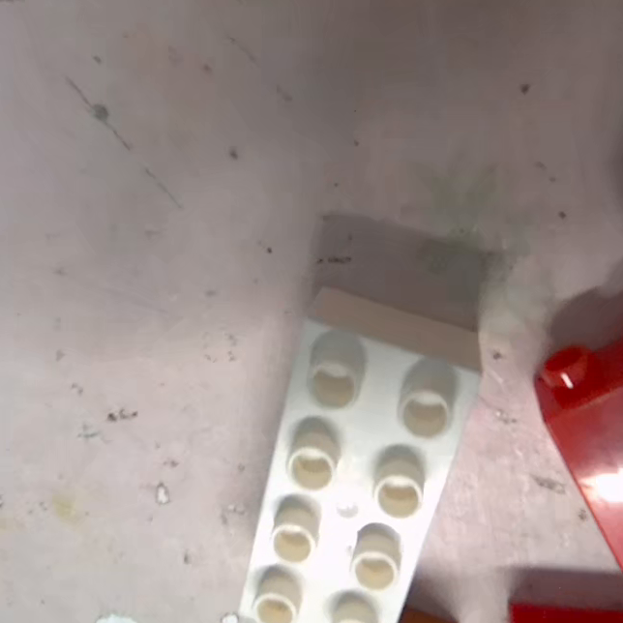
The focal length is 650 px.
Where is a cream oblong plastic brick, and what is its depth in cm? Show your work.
Location: (384, 374)
Opposite edges: (274, 452), (437, 502)
Span in pixels = √((437 - 274)² + (502 - 452)²) = 170 px
Actual span ≈ 3.2 cm
Depth = focal length × actual span / span in pixels = 650 × 3.2 / 170 = 12.2 cm
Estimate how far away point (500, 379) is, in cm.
13.2
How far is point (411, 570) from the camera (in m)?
0.129
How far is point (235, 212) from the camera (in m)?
0.131
